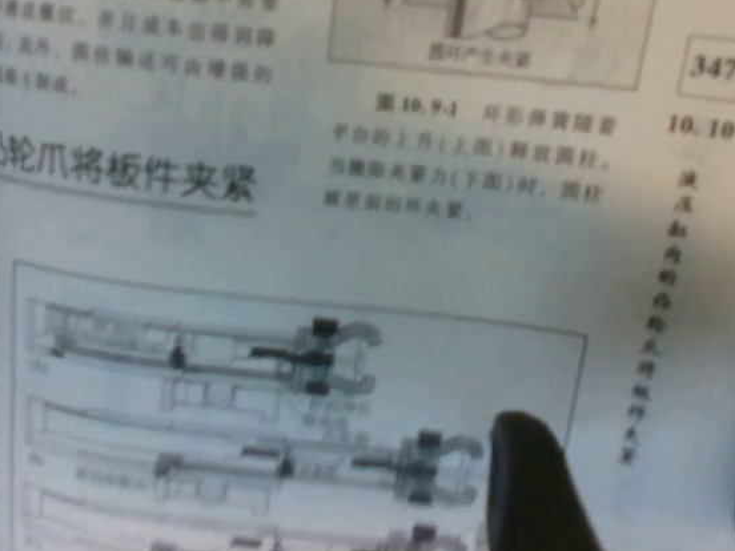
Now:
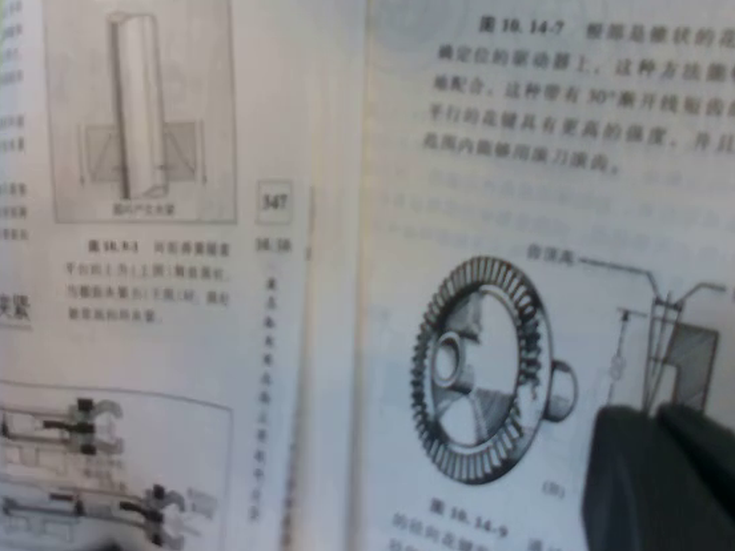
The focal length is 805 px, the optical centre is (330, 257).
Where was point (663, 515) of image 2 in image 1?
on the gripper
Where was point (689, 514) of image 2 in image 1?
on the gripper
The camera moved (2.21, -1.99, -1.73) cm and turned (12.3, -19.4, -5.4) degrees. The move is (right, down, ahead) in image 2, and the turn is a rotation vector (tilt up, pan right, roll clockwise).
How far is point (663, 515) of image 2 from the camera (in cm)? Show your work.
Same point in image 1: it moves with the camera, so can't triangulate
Estimated depth ≈ 8.7 cm
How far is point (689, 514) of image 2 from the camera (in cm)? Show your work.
Same point in image 1: it moves with the camera, so can't triangulate
Estimated depth ≈ 8.7 cm
